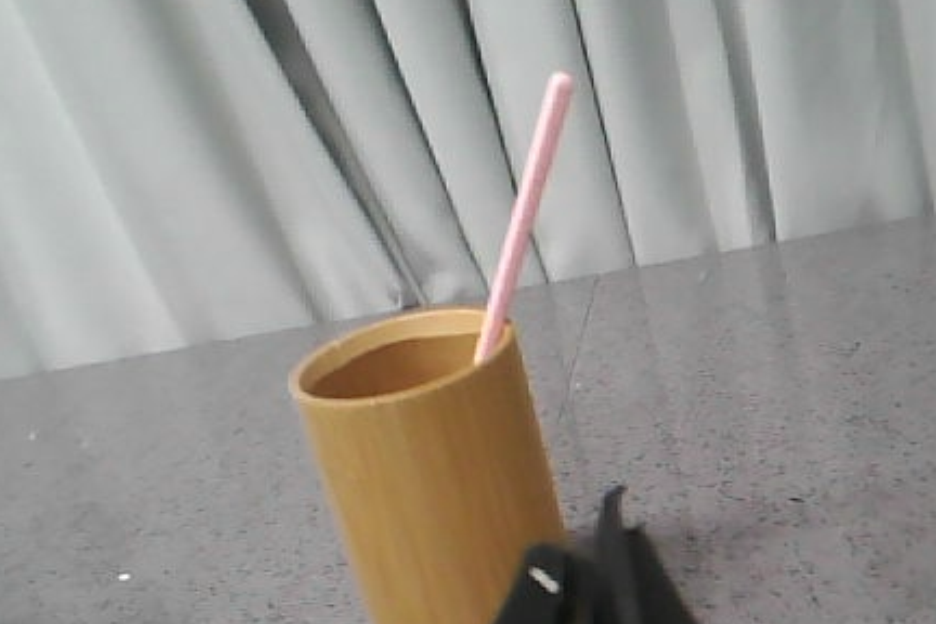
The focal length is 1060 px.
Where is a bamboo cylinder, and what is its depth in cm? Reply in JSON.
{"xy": [425, 436], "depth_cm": 34.9}
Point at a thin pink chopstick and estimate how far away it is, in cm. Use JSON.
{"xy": [560, 85], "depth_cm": 35.8}
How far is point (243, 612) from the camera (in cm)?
48.9
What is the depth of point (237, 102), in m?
0.81
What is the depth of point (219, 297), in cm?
87.0
